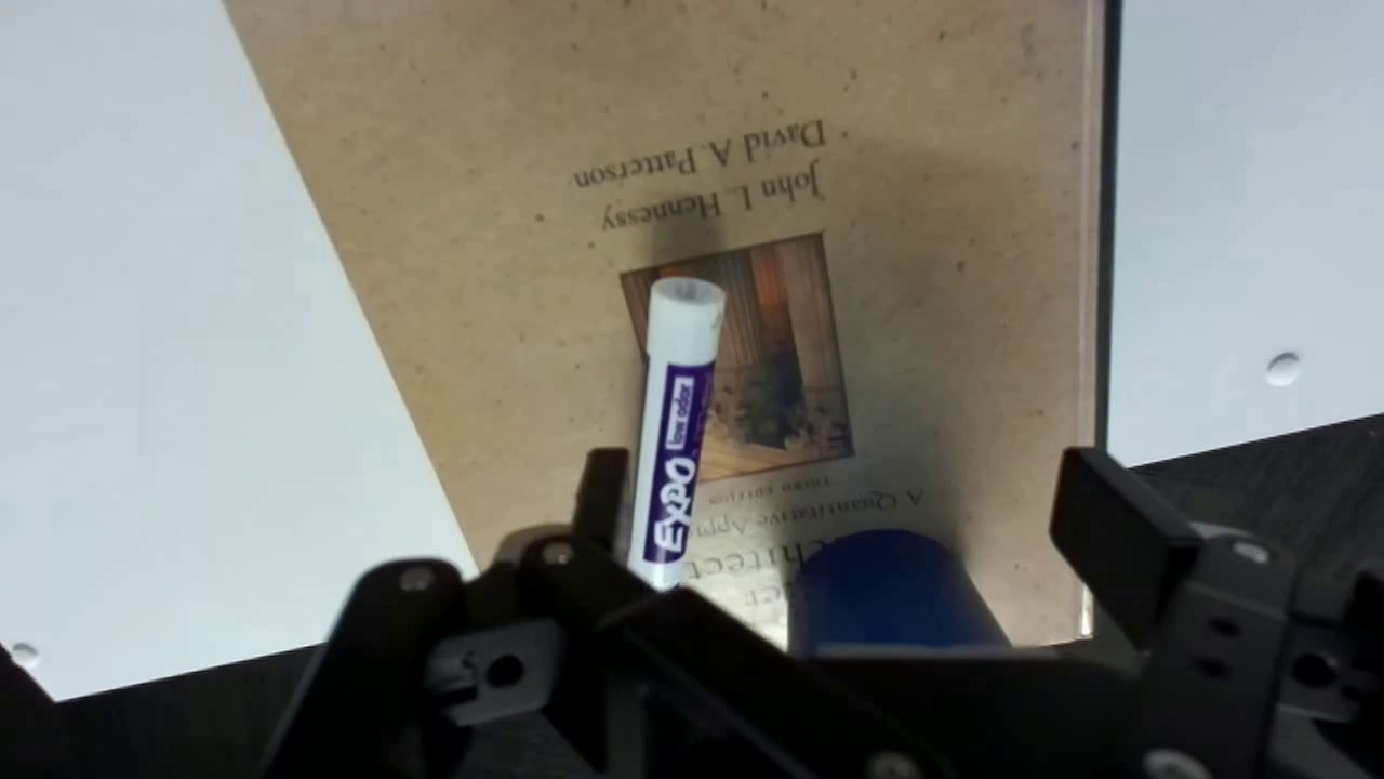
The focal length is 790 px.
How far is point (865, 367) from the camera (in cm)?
21.6
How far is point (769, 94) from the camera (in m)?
0.183
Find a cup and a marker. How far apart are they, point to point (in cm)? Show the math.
Cup: at (891, 594), depth ≈ 21.4 cm
Marker: at (675, 443), depth ≈ 20.8 cm
Gap in the image plane ≈ 7.1 cm
Depth gap = 21.4 − 20.8 = 0.6 cm
Straight-line distance = √(gap in the image plane² + depth gap²) = √(7.1² + 0.6²) = 7.1 cm
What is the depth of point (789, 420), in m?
0.224
